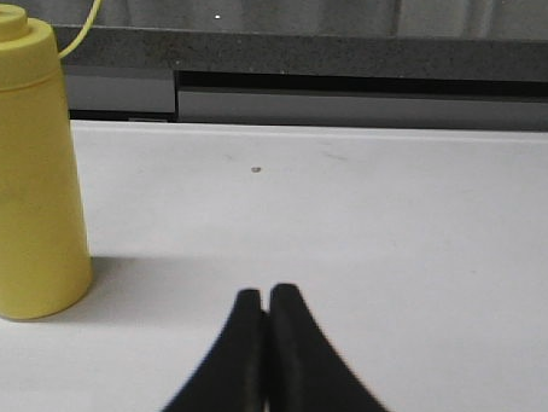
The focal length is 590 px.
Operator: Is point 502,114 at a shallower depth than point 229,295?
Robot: No.
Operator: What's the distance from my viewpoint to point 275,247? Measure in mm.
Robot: 426
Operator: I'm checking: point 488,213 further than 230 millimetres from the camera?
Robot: Yes.
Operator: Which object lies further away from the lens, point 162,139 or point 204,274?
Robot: point 162,139
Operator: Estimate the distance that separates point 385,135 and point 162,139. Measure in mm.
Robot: 218
